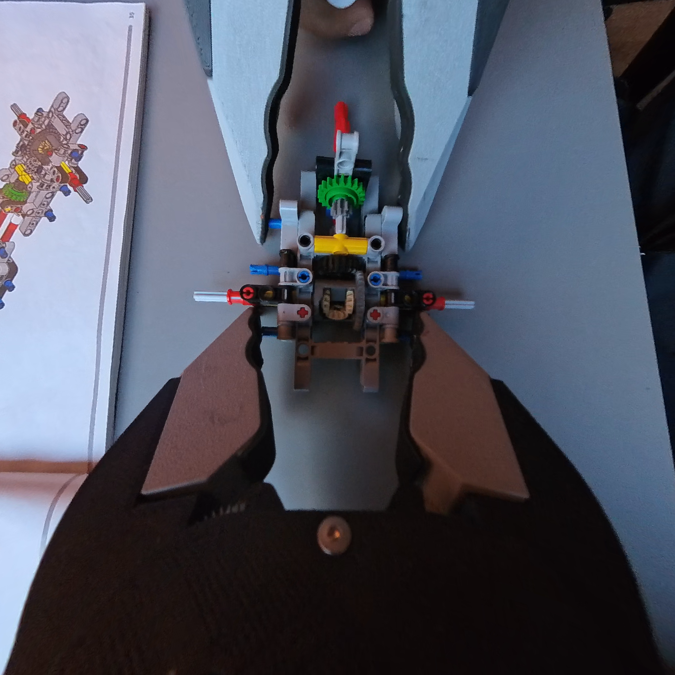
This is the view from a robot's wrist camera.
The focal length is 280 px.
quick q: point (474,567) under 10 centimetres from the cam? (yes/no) Yes
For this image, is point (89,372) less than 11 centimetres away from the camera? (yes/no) No
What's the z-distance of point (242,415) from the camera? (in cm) Roughly 7.7 centimetres.
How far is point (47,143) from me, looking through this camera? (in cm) I'd estimate 15.5 centimetres.
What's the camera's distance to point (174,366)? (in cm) I'd estimate 15.0 centimetres.
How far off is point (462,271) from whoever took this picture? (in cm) That's 15.5 centimetres.
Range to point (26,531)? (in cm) 12.2 centimetres.
